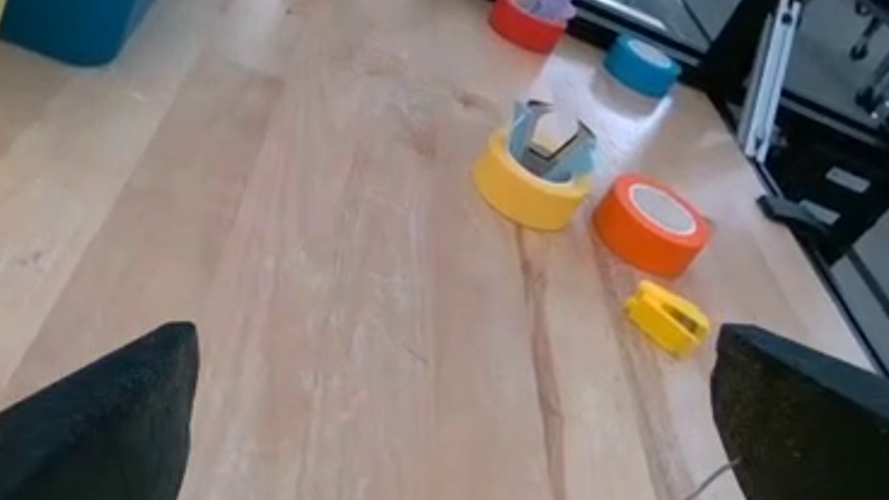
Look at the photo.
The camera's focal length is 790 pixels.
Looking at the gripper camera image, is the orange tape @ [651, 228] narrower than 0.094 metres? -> Yes
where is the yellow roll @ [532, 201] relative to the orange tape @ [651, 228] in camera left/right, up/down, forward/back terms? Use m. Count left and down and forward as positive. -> [0.067, -0.014, -0.012]
